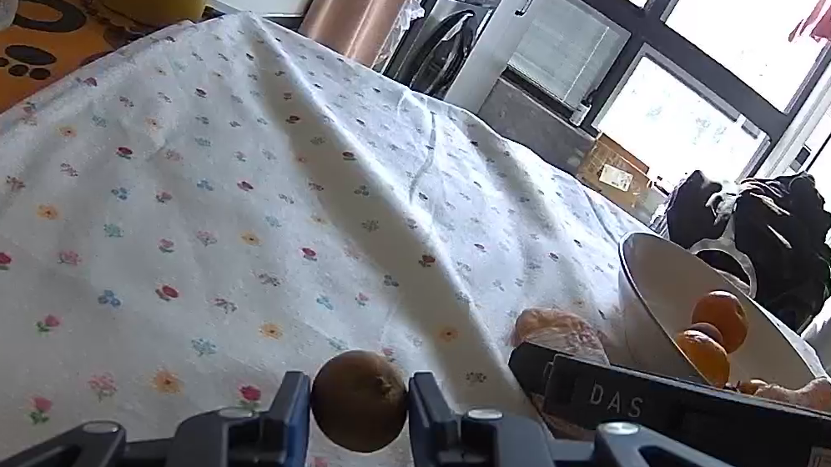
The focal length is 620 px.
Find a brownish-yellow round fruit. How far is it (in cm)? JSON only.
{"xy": [718, 309], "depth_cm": 35.6}
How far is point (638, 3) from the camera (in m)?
2.52
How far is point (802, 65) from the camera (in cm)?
218.2
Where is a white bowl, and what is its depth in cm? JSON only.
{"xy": [662, 279], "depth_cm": 36.9}
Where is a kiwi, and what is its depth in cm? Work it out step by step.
Location: (357, 389)
Edges: (359, 350), (359, 451)
Size in the image = 451 - 350 = 101 px
True size ≈ 2.4 cm
Depth = focal length × true size / size in the image = 620 × 2.4 / 101 = 14.7 cm
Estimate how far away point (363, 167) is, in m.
0.32
